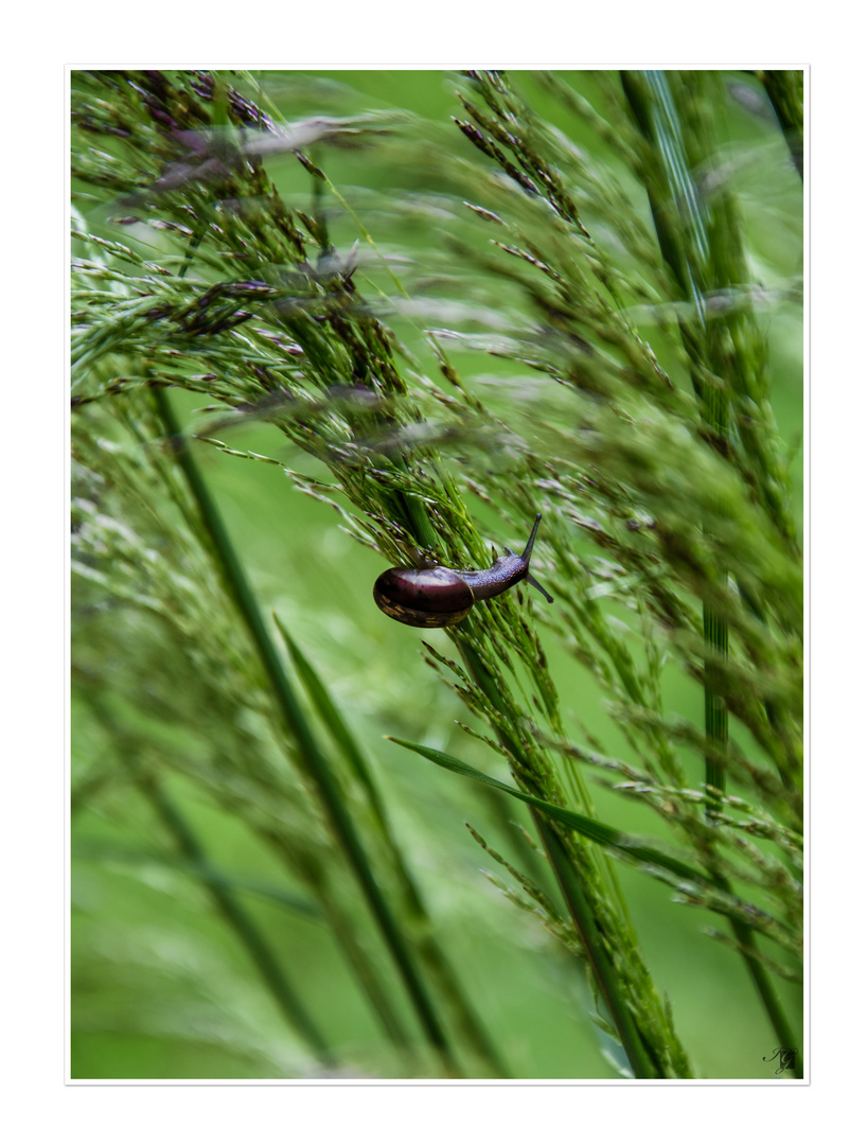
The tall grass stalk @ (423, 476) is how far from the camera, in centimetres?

It's roughly 19.8cm from the lens.

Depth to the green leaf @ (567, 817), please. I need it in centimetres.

It's 19.3cm away.

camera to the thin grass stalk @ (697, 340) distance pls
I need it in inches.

The camera is 8.3in from the thin grass stalk @ (697, 340).

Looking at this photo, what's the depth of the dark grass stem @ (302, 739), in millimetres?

Around 237mm.

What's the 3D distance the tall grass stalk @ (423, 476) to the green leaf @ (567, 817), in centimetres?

Looks like 6.8cm.

